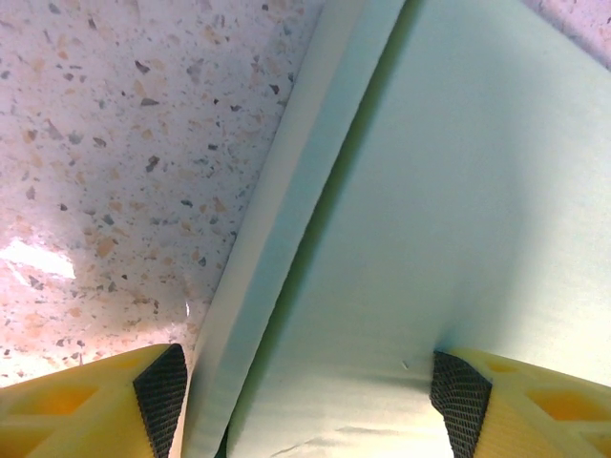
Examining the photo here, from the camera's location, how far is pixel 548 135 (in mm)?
96

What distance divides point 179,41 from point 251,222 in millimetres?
45

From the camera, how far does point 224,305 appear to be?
0.086m

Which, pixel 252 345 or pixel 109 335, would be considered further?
pixel 109 335

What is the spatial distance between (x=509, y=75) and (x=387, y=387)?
0.269 ft

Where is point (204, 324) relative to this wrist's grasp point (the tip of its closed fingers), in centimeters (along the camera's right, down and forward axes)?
(-2.9, -0.7, 1.0)

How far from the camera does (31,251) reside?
8.9 cm

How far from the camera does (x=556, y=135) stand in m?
0.097

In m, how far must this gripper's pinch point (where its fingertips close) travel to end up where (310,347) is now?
0.013

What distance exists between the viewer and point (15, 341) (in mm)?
94

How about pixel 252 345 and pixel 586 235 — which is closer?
pixel 252 345

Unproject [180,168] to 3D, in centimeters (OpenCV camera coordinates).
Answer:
(-3.1, -1.5, 9.3)

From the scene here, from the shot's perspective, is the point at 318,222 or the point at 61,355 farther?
the point at 61,355

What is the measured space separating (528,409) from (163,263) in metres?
0.087

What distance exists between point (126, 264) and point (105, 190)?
2.0 centimetres

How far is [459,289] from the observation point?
0.306 ft

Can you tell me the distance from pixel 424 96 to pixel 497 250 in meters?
0.044

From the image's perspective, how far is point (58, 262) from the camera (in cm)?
9.1

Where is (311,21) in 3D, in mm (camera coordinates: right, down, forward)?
(2, -51, 91)

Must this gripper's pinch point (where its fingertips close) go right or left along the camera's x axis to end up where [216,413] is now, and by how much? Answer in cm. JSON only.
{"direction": "left", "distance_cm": 2.0}

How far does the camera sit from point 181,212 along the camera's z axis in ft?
0.316

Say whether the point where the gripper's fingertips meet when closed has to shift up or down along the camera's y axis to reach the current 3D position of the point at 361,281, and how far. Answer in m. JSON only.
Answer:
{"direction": "up", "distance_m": 0.022}

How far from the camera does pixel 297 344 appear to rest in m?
0.081

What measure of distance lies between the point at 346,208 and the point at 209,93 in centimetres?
4.4

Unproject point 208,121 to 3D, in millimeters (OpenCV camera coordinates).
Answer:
(-24, -26, 91)
